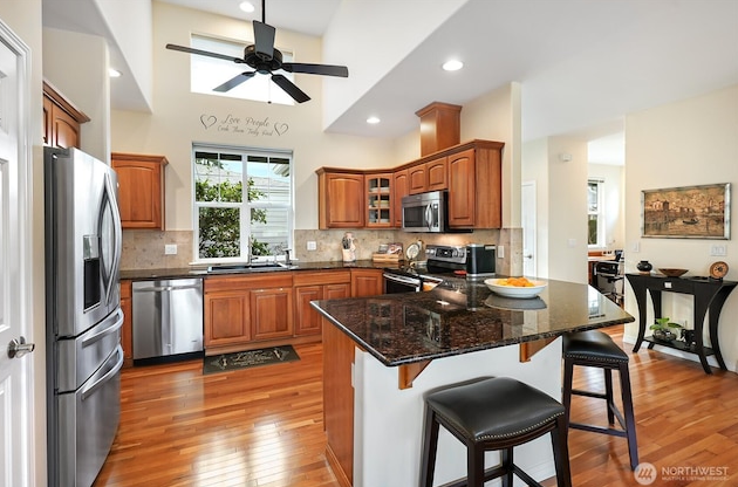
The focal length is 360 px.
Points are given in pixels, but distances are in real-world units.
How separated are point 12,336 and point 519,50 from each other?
11.0 ft

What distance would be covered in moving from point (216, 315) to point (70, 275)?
226 centimetres

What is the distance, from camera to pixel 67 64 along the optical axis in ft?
8.46

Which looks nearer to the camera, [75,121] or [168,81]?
[75,121]

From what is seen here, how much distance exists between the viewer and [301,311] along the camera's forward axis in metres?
4.18

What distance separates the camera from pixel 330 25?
463 cm

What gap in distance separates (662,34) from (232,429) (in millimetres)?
4033

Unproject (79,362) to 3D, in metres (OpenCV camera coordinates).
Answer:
(-1.38, 0.57, 1.70)

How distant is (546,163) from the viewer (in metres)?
5.38

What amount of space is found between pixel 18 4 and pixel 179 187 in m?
3.08

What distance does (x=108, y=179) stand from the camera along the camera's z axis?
2.03m

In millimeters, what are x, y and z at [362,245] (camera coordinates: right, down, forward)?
(-95, 25, 5218)

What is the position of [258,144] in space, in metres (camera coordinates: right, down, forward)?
(-1.45, -1.29, 4.68)

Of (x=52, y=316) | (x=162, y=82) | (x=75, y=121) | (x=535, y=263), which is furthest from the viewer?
(x=535, y=263)

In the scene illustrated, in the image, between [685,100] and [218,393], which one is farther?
[685,100]

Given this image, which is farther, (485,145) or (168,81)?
(168,81)

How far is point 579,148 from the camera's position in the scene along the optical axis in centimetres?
557

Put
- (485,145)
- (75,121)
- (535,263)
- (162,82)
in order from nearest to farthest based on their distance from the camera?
(75,121) → (485,145) → (162,82) → (535,263)

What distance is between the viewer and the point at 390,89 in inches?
138

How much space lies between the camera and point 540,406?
1410 mm

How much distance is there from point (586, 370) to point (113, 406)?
3833mm

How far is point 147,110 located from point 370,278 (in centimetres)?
322

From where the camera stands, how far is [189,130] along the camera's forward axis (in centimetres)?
435
